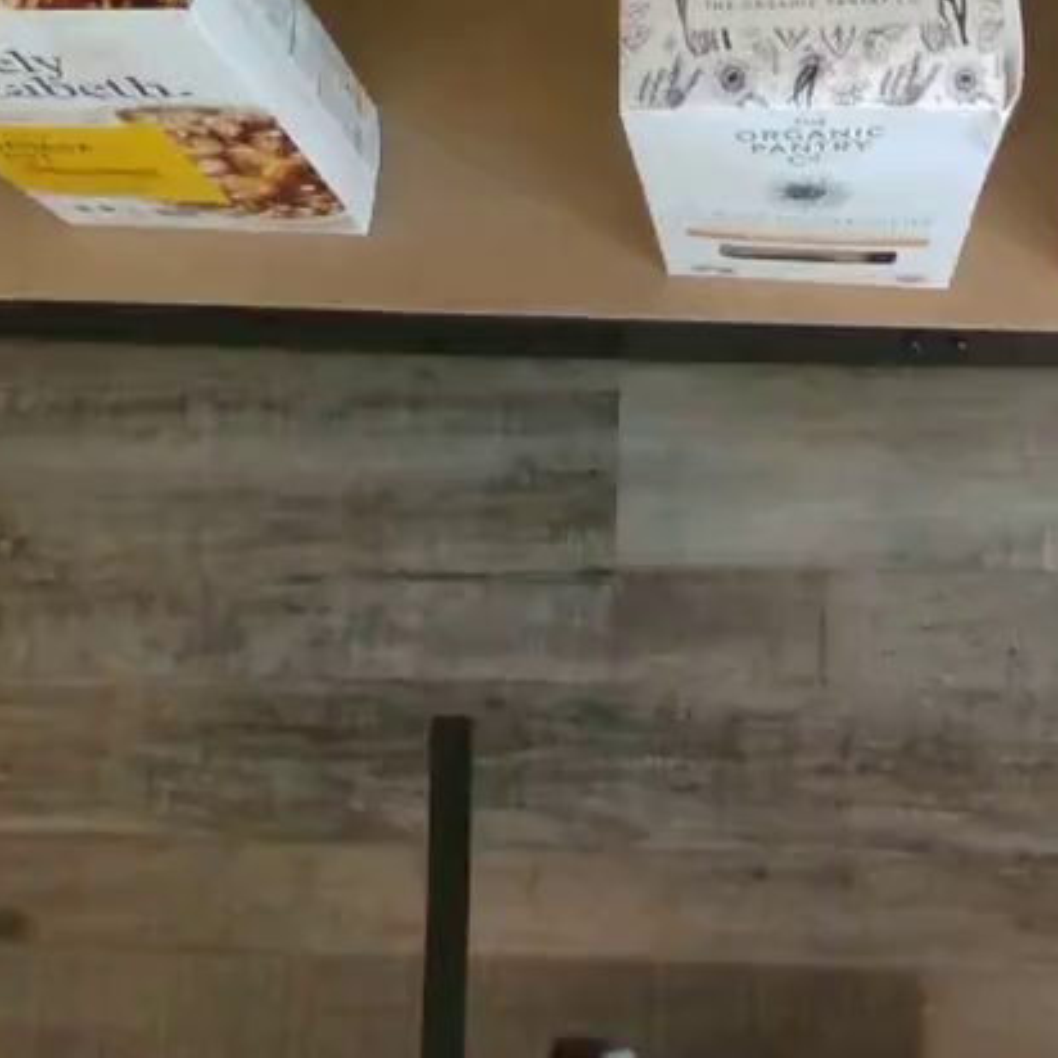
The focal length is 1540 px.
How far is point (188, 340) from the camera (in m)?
0.73
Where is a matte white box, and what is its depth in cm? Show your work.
Pixel: (812, 145)
Edges: (620, 78), (1017, 100)
Size in the image = sqrt((1017 - 620)**2 + (100 - 78)**2) = 398 px
True size ~ 12.3 cm
Distance = focal length * true size / size in the image = 1540 * 12.3 / 398 = 47.6 cm
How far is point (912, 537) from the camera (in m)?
0.71
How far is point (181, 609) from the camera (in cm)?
71.6
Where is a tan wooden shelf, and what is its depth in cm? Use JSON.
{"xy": [507, 268], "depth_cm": 66.2}
